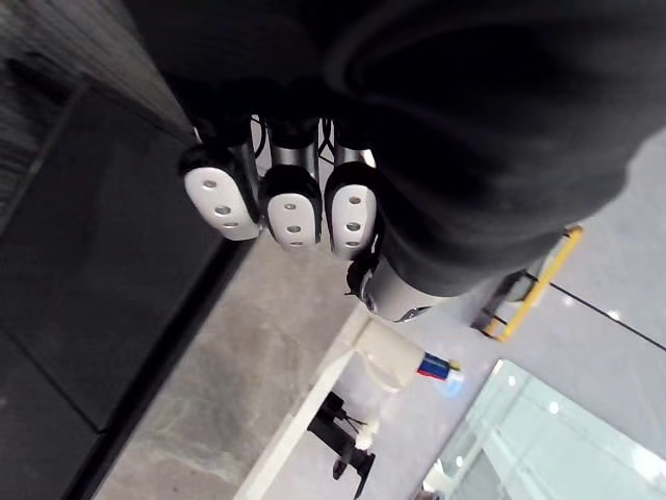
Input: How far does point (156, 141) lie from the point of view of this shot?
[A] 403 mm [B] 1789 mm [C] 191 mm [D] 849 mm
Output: [A] 403 mm
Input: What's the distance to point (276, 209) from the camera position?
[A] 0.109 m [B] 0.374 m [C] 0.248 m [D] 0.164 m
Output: [A] 0.109 m
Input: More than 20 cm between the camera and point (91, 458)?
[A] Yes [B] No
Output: [A] Yes
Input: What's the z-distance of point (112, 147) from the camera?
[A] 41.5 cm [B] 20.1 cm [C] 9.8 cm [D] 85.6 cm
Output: [A] 41.5 cm
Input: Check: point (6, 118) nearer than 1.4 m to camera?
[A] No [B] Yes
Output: [B] Yes
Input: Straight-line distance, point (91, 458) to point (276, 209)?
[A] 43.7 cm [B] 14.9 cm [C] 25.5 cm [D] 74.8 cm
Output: [A] 43.7 cm
